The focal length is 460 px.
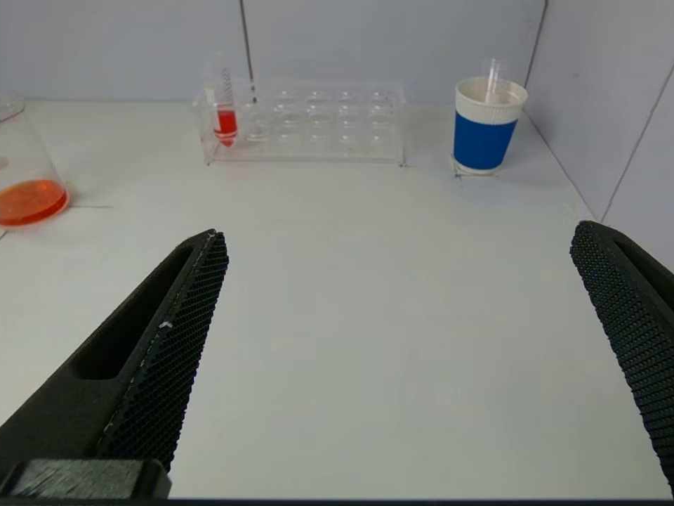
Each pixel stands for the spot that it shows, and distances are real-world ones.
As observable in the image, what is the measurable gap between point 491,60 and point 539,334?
1.443 ft

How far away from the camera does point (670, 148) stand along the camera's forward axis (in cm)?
35.6

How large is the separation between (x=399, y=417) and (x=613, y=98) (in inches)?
14.70

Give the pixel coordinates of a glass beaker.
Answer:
(6, 172)

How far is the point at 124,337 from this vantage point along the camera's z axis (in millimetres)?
91

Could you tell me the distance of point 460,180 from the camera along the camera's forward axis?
20.48 inches

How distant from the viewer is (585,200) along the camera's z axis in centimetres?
48.6

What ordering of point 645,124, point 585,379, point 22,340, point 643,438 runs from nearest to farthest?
point 643,438
point 585,379
point 22,340
point 645,124

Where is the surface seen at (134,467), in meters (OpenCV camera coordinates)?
(-0.027, 0.029, 0.062)

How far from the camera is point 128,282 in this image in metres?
0.406

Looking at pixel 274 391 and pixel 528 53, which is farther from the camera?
pixel 528 53

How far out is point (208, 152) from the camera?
1.803ft

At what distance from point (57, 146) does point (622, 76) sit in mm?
643

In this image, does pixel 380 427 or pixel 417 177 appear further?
pixel 417 177

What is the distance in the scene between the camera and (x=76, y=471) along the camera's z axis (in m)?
0.062

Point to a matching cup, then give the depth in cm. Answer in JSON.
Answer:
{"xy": [486, 125], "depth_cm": 47.7}

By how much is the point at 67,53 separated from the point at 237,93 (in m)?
0.234

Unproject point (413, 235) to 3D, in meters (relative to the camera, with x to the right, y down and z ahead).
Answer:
(0.076, -0.017, 0.447)

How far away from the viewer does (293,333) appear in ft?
1.182
